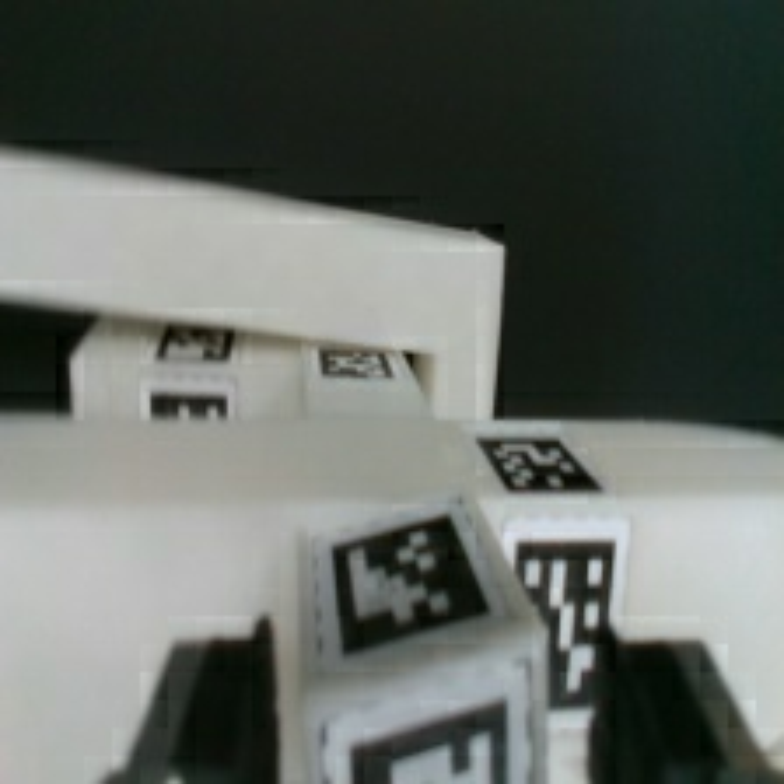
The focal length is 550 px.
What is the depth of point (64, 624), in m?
0.09
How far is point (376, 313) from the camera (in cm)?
16.4
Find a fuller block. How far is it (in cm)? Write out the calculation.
Position in the image: (425, 656)
Endpoints: (306, 642), (544, 642)
Size in the image = 544 - 306 = 238 px
Physical size ~ 3.1 cm
Depth = focal length * physical size / size in the image = 550 * 3.1 / 238 = 7.2 cm
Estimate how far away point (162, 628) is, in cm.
9.3
